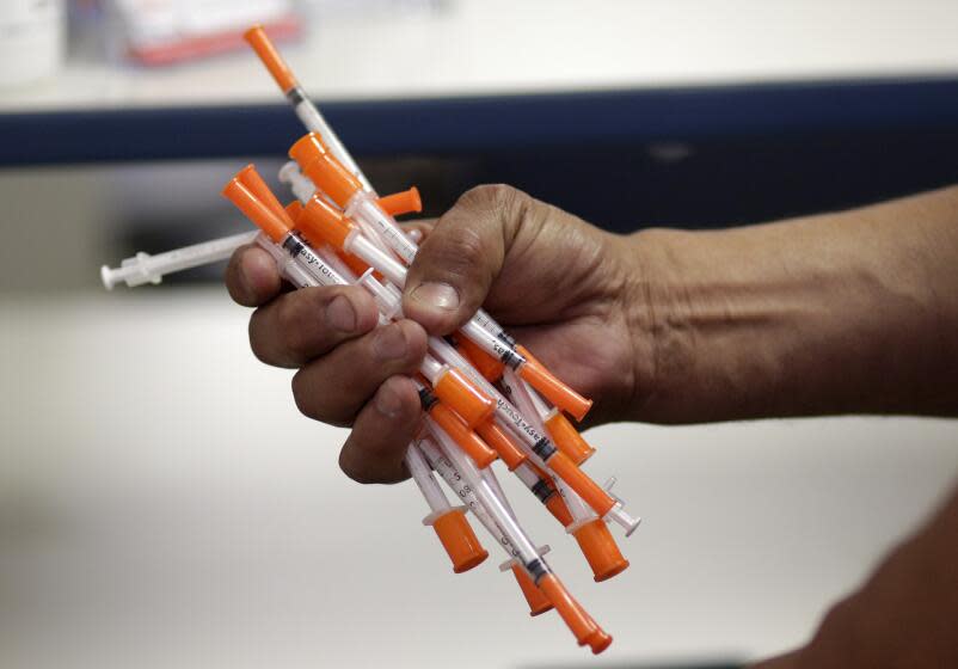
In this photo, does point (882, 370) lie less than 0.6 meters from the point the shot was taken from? no
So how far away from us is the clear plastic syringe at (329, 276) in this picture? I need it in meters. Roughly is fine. 0.66 meters
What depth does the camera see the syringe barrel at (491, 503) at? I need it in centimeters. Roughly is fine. 63 centimeters
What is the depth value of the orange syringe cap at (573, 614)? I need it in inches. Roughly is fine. 23 inches
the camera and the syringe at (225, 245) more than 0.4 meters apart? yes
